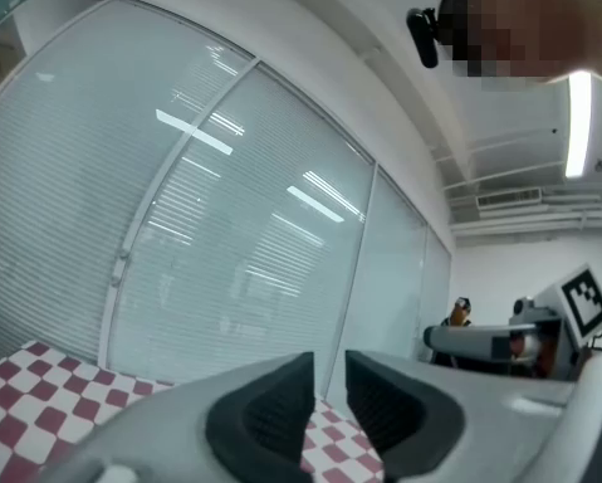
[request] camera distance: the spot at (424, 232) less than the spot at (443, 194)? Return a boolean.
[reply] true
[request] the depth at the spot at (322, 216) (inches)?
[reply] 44.0 inches
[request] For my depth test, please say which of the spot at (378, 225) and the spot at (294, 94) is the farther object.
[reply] the spot at (378, 225)
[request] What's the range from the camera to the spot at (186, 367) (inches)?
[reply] 25.1 inches
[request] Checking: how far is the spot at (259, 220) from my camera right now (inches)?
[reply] 35.1 inches
